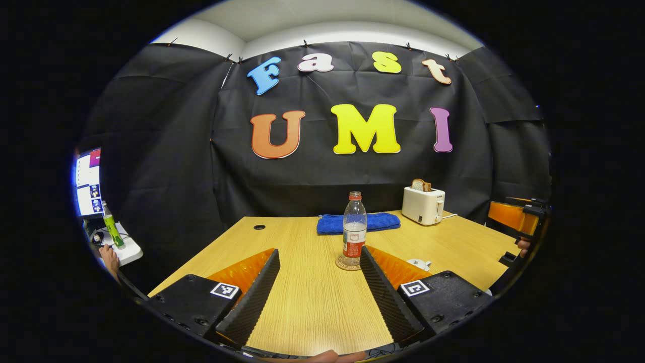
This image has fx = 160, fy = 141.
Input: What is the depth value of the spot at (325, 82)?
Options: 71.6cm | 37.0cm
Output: 71.6cm
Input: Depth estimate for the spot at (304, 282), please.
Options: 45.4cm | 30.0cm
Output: 30.0cm
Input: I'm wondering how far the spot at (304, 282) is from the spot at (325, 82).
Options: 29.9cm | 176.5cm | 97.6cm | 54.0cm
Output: 97.6cm
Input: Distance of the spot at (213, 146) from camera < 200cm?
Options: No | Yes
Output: Yes
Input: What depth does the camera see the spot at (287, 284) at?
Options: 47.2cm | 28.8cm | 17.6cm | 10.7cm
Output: 28.8cm
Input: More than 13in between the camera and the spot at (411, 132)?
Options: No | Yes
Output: Yes
